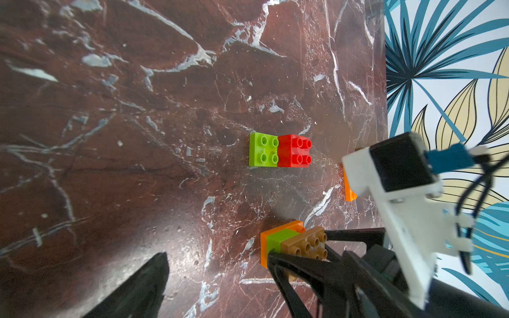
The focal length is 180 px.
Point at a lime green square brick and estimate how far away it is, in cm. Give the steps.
Pixel: (264, 142)
Edge pixels: (263, 166), (264, 134)
Apparent size = √((264 - 263)² + (166 - 134)²) = 32 px
True size ≈ 3.1 cm
Depth = focal length × true size / apparent size = 180 × 3.1 / 32 = 17.4 cm
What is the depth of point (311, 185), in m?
0.253
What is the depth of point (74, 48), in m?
0.102
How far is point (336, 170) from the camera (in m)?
0.303
